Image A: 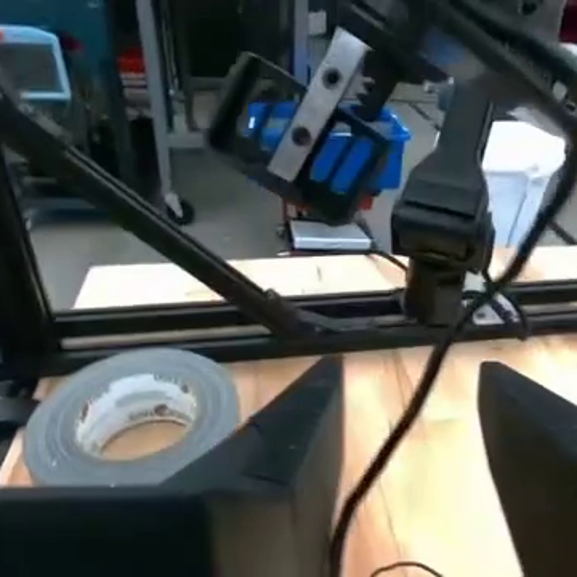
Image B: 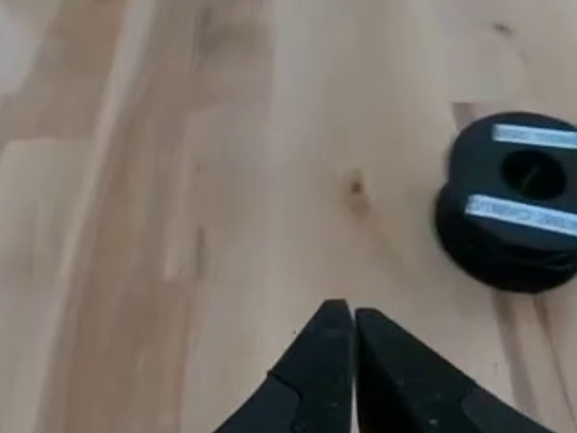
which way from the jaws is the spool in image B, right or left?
Right.
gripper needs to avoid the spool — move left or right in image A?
Right.
